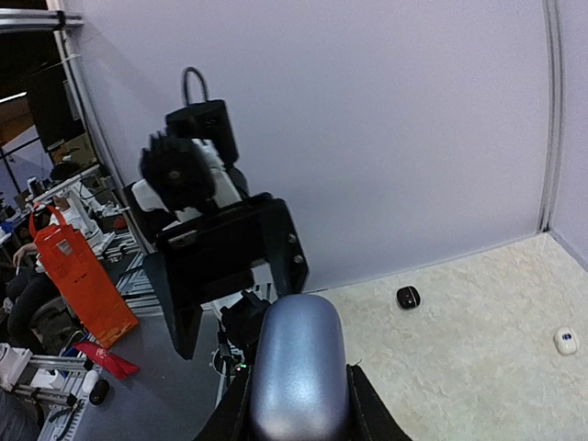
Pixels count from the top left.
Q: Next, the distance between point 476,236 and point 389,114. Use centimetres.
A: It's about 39.6 centimetres.
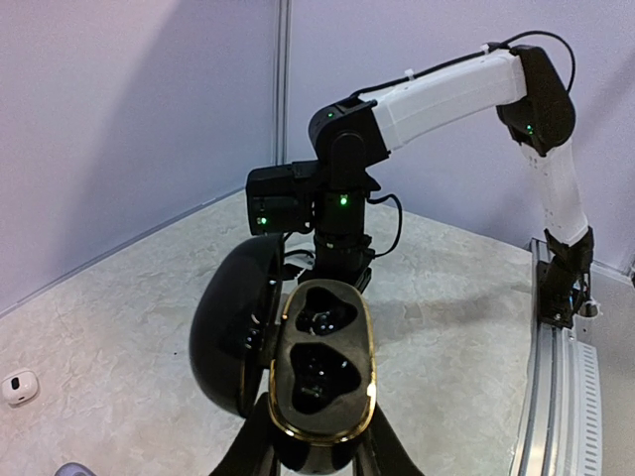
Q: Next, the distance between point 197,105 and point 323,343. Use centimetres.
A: It's about 72.8 centimetres.
